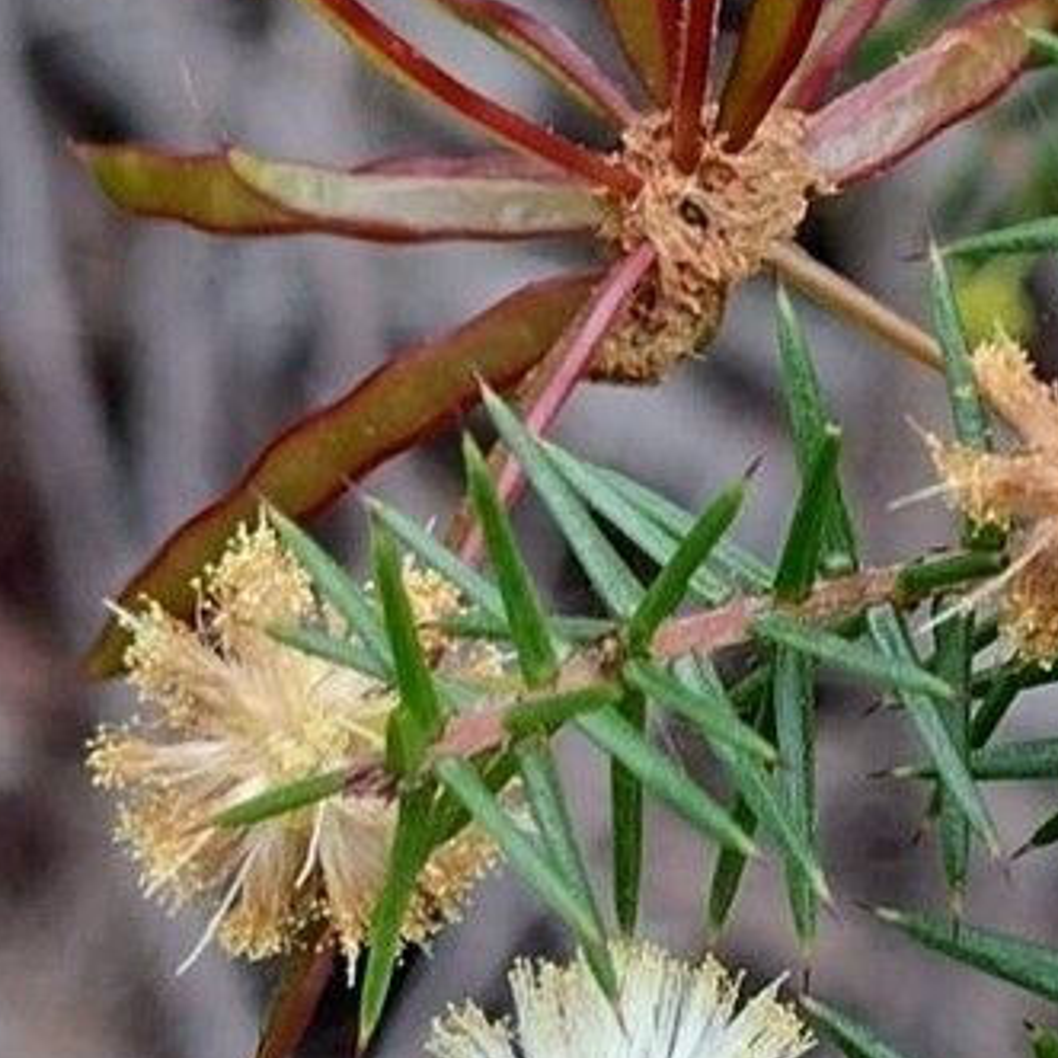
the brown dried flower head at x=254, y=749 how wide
0.5 inches

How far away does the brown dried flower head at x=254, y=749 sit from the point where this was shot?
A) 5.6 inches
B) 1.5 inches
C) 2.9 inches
A

